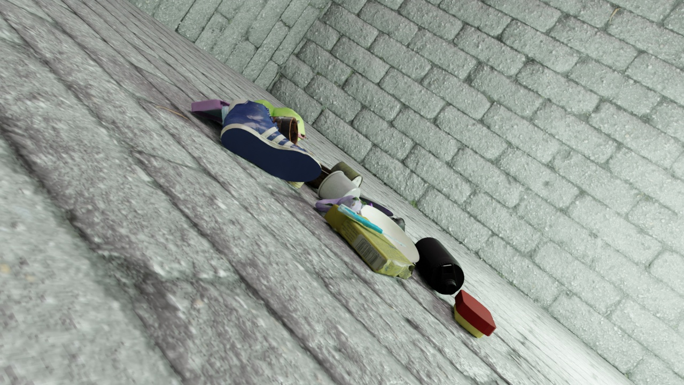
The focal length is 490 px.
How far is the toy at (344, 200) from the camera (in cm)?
105.0
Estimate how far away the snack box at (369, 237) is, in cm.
98.2
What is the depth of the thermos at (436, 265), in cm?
117.5
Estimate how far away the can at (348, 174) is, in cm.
142.2
